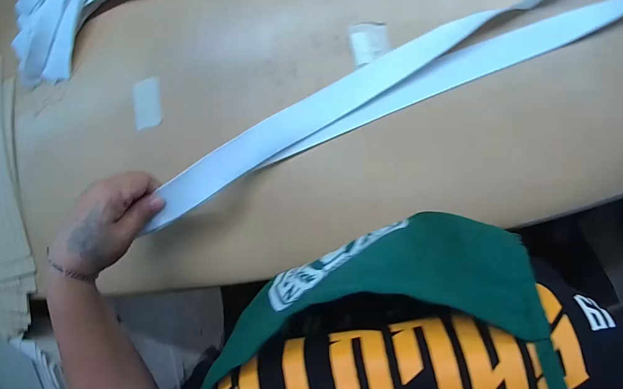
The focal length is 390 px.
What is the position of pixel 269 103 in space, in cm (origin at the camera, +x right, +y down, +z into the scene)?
(-4.1, -8.6, 35.8)

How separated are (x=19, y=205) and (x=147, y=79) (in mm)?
284

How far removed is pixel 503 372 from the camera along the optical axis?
0.522 feet

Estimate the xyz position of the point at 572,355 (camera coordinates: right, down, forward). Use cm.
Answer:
(12.8, 8.7, 14.9)

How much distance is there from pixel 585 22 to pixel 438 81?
17.2cm

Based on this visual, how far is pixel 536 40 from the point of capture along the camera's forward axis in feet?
0.96

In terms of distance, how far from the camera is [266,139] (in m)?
0.34

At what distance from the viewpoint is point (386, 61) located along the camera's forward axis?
32.4cm

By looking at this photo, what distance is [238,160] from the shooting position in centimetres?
33.3

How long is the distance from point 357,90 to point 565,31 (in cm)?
21.4

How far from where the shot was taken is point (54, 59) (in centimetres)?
38.6

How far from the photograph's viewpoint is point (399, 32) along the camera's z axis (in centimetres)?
32.7

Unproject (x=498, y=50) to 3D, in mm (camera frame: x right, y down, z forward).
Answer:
(170, -131, 303)

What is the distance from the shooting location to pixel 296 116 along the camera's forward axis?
0.33 meters

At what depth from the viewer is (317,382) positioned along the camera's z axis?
182mm
